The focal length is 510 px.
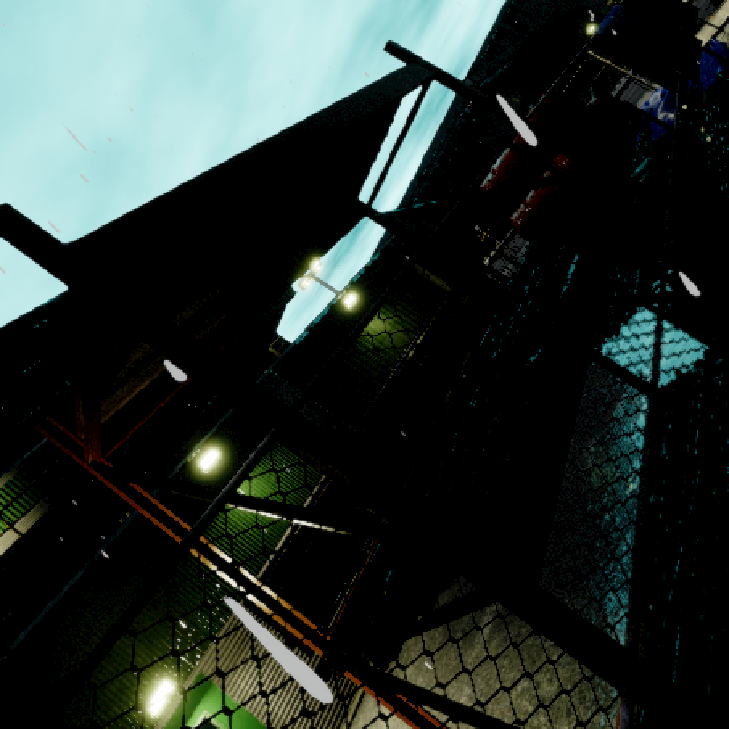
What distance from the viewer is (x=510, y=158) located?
5951 millimetres

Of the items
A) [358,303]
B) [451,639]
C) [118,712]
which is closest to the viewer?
[451,639]

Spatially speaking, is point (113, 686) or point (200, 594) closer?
point (113, 686)

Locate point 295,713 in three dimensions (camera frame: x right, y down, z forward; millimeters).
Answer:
(-1211, 5750, 8833)

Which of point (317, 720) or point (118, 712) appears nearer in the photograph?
point (118, 712)

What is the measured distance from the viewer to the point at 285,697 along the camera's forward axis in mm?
8904

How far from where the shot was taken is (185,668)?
27.9 ft

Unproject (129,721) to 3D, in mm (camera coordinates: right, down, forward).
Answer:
(-3627, 5413, 7845)

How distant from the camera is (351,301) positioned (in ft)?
48.7

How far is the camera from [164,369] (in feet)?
13.3

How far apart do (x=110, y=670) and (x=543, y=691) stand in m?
6.62

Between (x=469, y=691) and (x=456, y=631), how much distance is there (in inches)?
49.6

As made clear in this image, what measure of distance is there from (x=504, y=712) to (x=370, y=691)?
2.94m

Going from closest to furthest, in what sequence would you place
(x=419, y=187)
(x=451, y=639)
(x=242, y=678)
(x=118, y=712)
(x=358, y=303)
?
(x=451, y=639)
(x=118, y=712)
(x=242, y=678)
(x=358, y=303)
(x=419, y=187)

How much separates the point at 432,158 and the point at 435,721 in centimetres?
5123

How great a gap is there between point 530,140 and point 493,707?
599 centimetres

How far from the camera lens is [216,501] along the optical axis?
1.81 metres

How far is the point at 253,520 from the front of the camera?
1037 cm

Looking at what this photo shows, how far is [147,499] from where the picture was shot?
349 centimetres

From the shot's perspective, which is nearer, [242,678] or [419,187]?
[242,678]

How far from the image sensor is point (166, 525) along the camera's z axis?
337cm

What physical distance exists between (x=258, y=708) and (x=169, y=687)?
1.53 meters

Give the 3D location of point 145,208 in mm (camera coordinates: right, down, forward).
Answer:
(-1141, -818, 2516)
